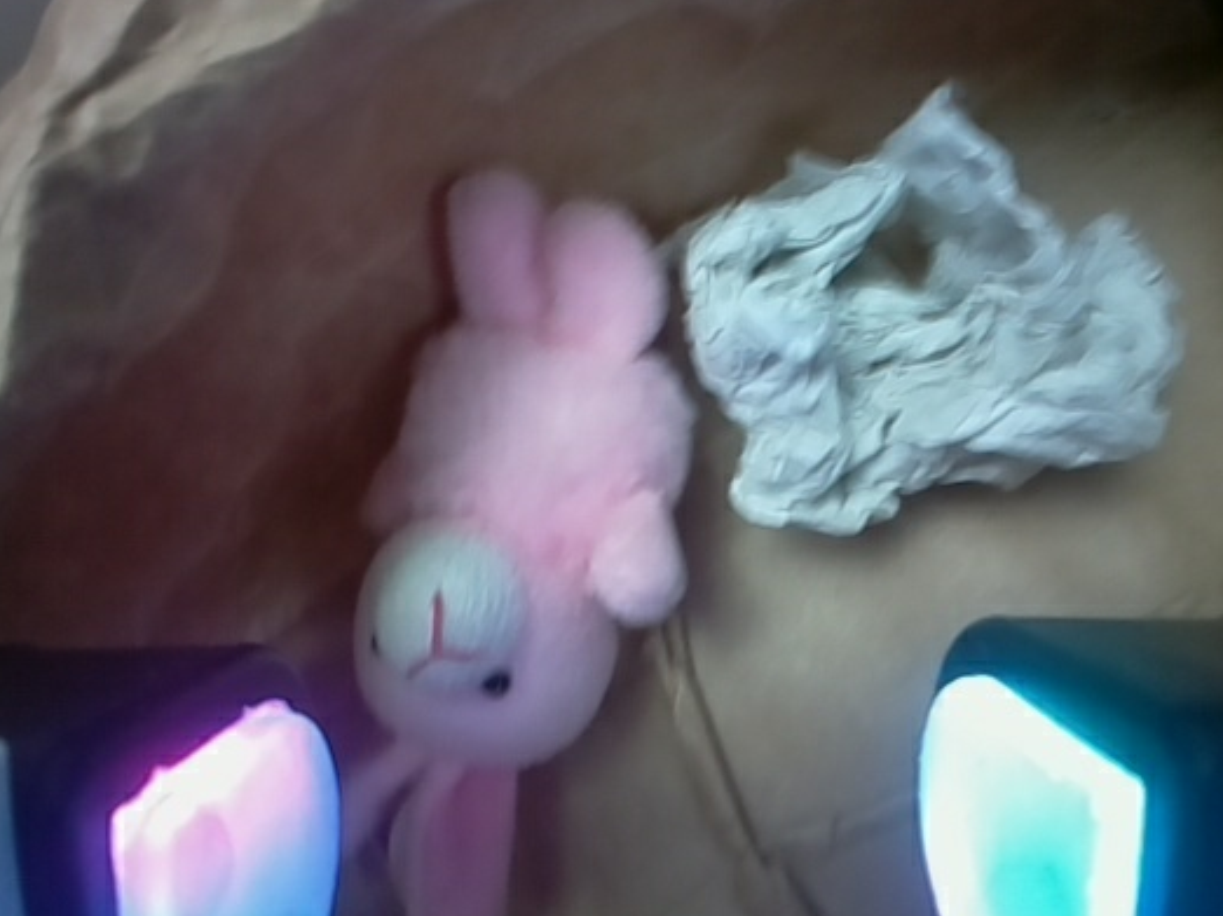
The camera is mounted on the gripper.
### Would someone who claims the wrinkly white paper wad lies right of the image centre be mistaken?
no

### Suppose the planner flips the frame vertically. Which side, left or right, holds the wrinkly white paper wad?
right

